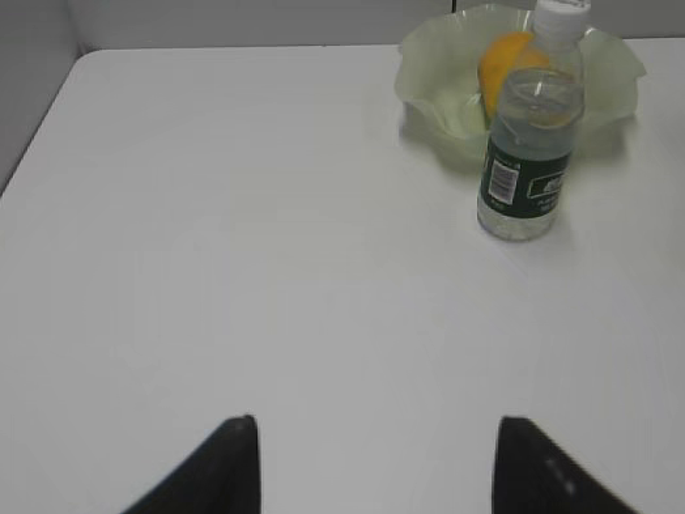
Input: Please estimate the fingertips' distance from the bottle near <541, 97>.
Output: 34.4 cm
